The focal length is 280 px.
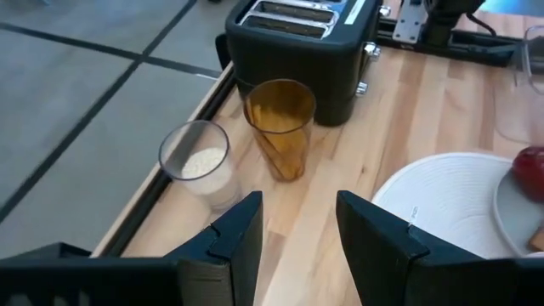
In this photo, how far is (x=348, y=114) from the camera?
513mm

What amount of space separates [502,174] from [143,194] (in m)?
0.588

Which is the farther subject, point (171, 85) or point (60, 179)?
point (171, 85)

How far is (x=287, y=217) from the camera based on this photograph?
437 mm

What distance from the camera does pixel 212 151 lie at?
1.256ft

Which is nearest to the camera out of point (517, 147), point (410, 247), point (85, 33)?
point (410, 247)

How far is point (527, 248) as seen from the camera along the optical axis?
0.370 m

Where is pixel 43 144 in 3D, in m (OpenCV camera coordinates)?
(-1.435, -0.067, 1.690)

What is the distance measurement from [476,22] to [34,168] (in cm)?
213.6

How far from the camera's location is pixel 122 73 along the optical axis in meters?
1.973

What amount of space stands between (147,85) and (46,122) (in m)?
0.687

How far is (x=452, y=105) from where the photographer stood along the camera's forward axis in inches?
20.76

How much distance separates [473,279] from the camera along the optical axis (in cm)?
4.2

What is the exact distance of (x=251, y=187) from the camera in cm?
47.0

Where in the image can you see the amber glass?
(280, 127)

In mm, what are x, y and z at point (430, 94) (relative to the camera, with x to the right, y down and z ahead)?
(312, -122, 547)

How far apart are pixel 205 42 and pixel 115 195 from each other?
1.283 meters

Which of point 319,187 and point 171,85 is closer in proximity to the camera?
point 319,187
